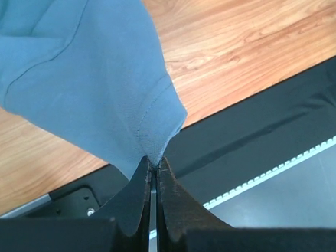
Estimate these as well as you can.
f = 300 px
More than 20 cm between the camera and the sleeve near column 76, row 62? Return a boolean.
true
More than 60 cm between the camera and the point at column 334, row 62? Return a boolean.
false
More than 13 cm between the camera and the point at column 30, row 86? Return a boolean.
true
